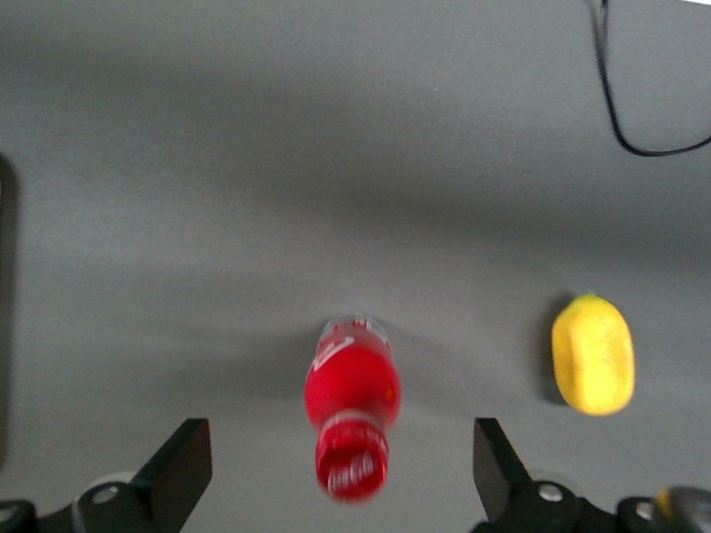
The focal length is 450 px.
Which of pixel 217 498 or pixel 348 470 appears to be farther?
pixel 217 498

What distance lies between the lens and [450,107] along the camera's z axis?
1.087ft

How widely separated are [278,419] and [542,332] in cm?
21.2

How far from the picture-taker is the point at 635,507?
88 millimetres

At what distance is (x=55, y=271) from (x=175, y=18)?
202mm

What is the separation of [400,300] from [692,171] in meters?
0.244

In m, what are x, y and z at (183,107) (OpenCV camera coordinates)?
(-0.124, -0.115, 0.327)

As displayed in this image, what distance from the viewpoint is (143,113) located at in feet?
1.073

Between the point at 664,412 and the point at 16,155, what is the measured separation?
0.523 metres

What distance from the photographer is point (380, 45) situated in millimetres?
328

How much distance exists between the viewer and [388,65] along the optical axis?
0.329 metres

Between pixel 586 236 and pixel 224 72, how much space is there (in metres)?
0.294

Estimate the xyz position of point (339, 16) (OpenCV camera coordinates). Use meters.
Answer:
(-0.012, -0.180, 0.327)

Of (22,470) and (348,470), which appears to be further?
(22,470)

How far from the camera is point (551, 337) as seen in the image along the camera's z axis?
34.1cm

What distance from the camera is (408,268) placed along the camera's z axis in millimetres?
336

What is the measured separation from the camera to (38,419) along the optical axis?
1.105 ft

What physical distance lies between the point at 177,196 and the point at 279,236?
0.259 ft

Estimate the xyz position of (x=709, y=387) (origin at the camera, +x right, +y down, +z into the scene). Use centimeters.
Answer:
(27.8, 9.5, 34.3)

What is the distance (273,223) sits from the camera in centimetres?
33.3
